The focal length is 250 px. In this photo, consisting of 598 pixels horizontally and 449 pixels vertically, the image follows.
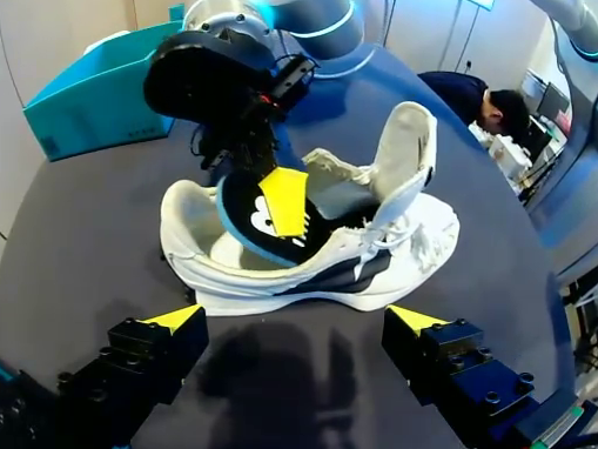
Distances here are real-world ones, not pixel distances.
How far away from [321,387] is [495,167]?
1.706 ft

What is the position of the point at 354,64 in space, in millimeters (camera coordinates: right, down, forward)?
(160, -457, 592)

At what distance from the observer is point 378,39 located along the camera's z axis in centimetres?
160.0

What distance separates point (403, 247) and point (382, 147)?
0.281 ft

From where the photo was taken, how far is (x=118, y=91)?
250 mm

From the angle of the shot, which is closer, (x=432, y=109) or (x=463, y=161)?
(x=463, y=161)

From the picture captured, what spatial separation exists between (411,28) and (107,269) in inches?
94.22

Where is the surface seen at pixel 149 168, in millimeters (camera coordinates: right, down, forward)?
(-215, -79, 306)

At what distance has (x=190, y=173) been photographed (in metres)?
0.305

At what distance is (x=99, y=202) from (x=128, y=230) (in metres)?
0.086

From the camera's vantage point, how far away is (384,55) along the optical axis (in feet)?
2.295

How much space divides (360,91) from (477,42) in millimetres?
2172

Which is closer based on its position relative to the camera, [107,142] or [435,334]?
[435,334]

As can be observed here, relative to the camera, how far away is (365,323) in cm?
22.1

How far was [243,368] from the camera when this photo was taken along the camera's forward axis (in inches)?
7.43

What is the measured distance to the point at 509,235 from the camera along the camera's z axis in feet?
0.979

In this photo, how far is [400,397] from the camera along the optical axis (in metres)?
0.179

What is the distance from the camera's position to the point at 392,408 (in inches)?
6.82

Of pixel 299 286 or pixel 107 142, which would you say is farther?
pixel 107 142

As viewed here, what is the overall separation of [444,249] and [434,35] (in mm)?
2294

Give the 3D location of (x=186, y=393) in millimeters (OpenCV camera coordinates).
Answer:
(-100, 152, 167)

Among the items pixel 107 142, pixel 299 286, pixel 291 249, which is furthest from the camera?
pixel 107 142

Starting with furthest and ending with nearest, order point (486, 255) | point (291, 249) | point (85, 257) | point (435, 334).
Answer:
point (486, 255) → point (85, 257) → point (291, 249) → point (435, 334)
